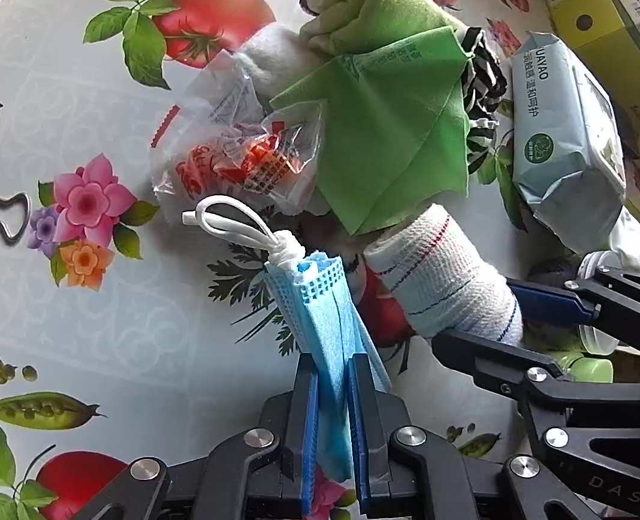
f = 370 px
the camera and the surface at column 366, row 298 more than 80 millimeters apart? Yes
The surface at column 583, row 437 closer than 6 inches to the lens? Yes
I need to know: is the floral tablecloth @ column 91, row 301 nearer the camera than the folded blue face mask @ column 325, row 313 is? No
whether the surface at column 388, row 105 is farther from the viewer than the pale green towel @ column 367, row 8 Yes
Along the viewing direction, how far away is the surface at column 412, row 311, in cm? 15.3 centimeters
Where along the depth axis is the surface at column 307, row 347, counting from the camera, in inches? 4.4 inches
